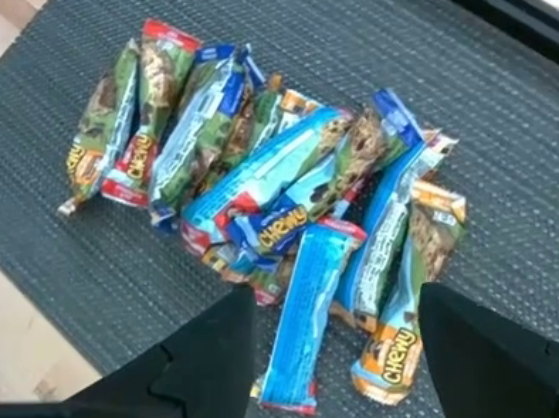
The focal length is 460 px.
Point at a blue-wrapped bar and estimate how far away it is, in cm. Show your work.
Position in the image: (304, 318)
Edges: (285, 406), (338, 220)
Apparent size = √((338 − 285)² + (406 − 220)²) = 193 px
Physical size ≈ 11.7 cm
Distance = focal length × physical size / apparent size = 460 × 11.7 / 193 = 27.9 cm
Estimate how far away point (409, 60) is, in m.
0.32
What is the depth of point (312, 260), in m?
0.27
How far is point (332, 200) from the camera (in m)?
0.27
